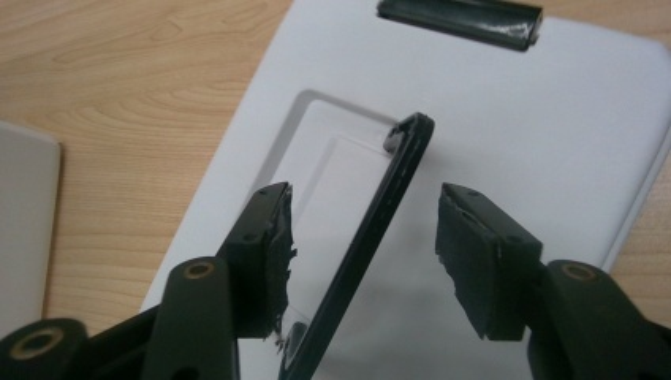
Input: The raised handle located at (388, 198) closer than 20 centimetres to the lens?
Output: Yes
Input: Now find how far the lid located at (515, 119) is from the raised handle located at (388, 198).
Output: 7.9 centimetres
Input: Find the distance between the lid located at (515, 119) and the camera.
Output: 14.5 centimetres
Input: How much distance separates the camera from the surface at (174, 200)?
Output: 23.0 centimetres
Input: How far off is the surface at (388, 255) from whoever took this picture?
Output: 15.4 centimetres
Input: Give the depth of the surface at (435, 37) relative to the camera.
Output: 15.6 centimetres
